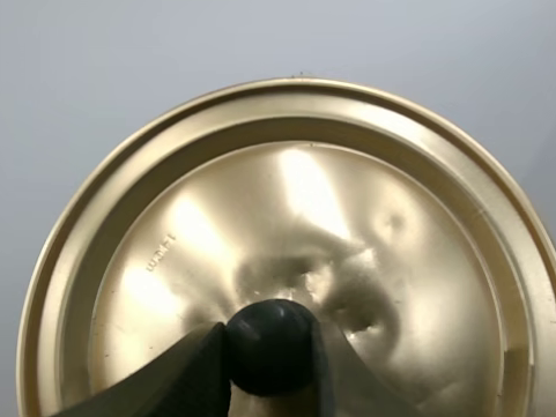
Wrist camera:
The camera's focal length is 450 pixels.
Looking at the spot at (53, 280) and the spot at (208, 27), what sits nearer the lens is the spot at (53, 280).
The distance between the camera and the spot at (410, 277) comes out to 145 mm.
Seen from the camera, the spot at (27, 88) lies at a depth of 459 mm.
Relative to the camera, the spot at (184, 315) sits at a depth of 154 mm.
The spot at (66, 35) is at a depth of 461 mm.
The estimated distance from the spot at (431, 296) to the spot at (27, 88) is 454 mm.
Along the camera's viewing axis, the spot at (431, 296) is 142 mm out.
